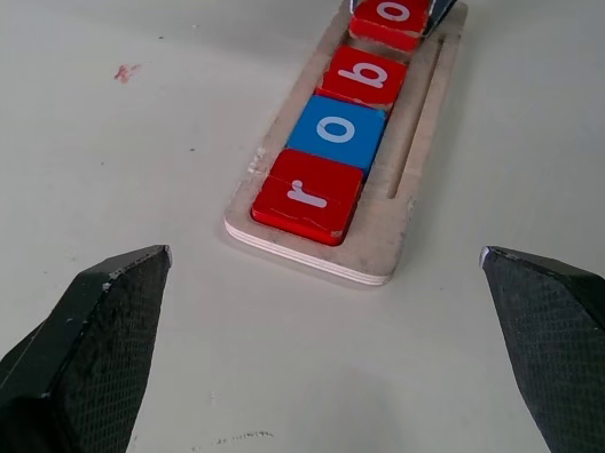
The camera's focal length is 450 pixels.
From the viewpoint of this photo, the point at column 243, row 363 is 128 mm away.
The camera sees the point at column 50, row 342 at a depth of 60 mm.
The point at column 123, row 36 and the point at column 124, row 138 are 66 mm apart.
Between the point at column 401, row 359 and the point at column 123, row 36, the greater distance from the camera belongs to the point at column 123, row 36.
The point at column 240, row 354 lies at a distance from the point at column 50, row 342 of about 74 mm.
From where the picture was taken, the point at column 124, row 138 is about 170 mm away.
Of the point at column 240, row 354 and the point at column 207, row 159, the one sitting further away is the point at column 207, row 159.
